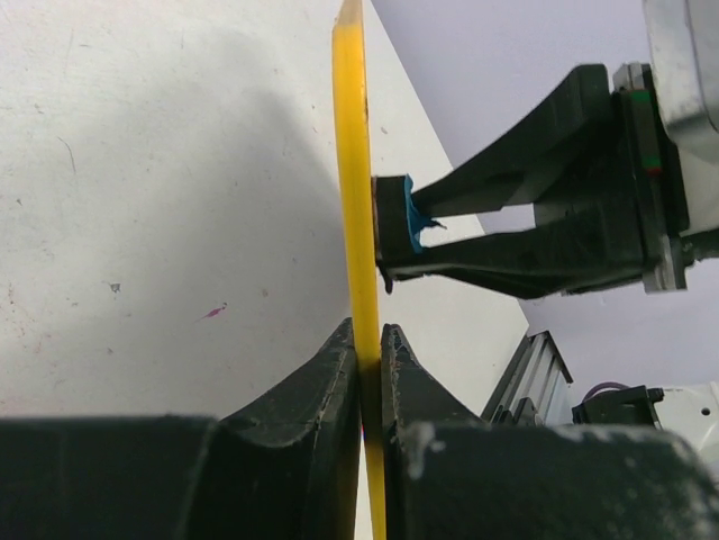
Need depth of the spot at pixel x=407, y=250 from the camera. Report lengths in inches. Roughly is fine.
about 9 in

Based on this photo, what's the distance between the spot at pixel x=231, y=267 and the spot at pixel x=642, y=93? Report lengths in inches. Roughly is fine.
about 9 in

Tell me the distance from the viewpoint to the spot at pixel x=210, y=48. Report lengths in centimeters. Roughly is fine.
about 37 cm

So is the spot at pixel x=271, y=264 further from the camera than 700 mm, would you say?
nope

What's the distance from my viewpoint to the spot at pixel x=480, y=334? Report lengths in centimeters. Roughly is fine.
about 55 cm

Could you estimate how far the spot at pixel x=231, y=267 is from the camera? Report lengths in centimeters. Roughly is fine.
about 30 cm

